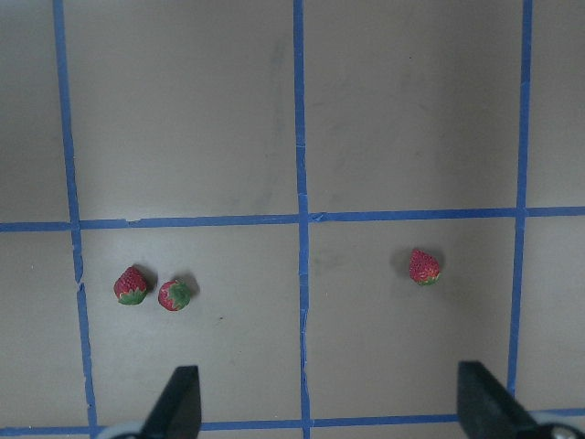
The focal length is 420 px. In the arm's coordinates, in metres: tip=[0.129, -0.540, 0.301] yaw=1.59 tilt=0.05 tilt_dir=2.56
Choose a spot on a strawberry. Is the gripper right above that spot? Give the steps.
Strawberry: at (425, 270)
Going straight down, the gripper lands at: (301, 255)
Gap right in the picture ≈ 0.127 m
Gap up in the picture ≈ -0.014 m
Picture right, in the arm's axes = (cos(yaw), sin(yaw)) = (cos(1.59), sin(1.59)) = (-0.019, 1.000)
Picture up, in the arm's axes = (-sin(yaw), cos(yaw)) = (-1.000, -0.019)
Move = gap right × picture right + gap up × picture up = 0.127 × (-0.019, 1.000) + (-0.014) × (-1.000, -0.019) = (0.012, 0.127) m
Target = tip + move = (0.129, -0.540) + (0.012, 0.127) = (0.141, -0.413) m
Length of the move = √(0.012² + 0.127²) = 0.128 m
Lined up (within 0.02 m)? 0.128 ≥ 0.02, so no
